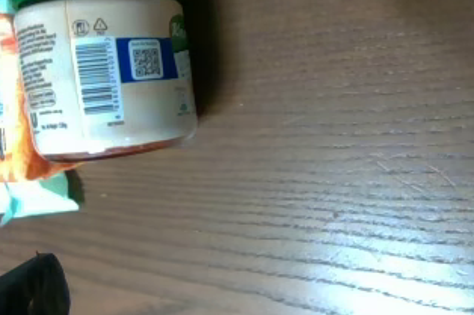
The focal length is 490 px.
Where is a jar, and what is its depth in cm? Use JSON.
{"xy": [98, 21], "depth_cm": 18.0}
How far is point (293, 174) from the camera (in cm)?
22.1
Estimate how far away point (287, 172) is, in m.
0.222
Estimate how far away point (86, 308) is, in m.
0.277
